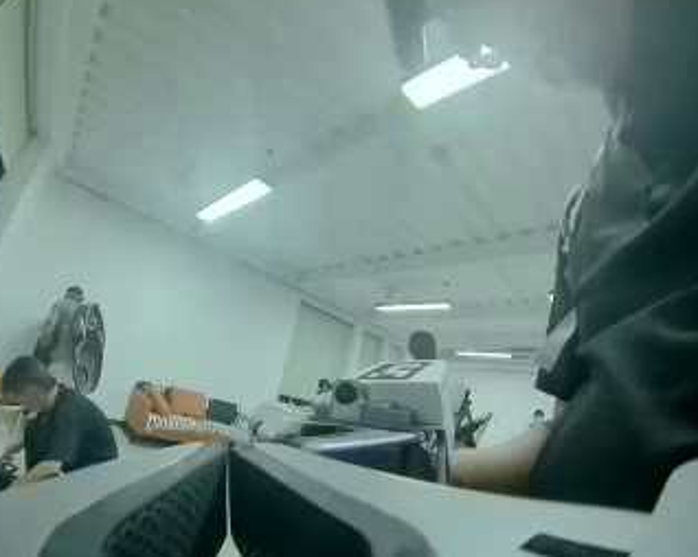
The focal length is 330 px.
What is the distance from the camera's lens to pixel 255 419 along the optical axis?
4.22m

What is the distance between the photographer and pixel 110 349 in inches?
118.64

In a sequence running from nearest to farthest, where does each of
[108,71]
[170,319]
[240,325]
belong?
[108,71] → [170,319] → [240,325]

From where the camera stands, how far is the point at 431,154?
246.9 cm

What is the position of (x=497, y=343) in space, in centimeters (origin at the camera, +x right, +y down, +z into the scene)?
(244.0, 101.4, 557.7)

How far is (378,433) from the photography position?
0.729 feet

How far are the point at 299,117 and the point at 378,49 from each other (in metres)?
0.75

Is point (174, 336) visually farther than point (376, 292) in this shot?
No

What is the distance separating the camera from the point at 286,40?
166.8 centimetres

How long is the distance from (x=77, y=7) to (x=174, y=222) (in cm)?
289.7

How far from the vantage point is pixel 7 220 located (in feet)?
5.59

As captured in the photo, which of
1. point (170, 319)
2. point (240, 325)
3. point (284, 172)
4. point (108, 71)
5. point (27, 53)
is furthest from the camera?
point (240, 325)

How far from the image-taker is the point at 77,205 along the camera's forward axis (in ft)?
9.45

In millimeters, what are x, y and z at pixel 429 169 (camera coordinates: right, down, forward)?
(640, -822, 2628)

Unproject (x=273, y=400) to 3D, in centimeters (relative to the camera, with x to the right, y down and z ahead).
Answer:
(-105.6, 185.5, 476.5)

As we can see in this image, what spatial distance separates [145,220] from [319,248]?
2231 millimetres

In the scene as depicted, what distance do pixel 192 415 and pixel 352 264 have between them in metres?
2.81

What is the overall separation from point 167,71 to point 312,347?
4.56 metres

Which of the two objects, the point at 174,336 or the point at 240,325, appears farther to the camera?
the point at 240,325

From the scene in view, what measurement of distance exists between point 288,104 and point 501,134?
142.7cm

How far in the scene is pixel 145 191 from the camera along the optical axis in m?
3.27

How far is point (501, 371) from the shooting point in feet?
17.89

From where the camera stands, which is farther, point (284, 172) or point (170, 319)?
point (170, 319)
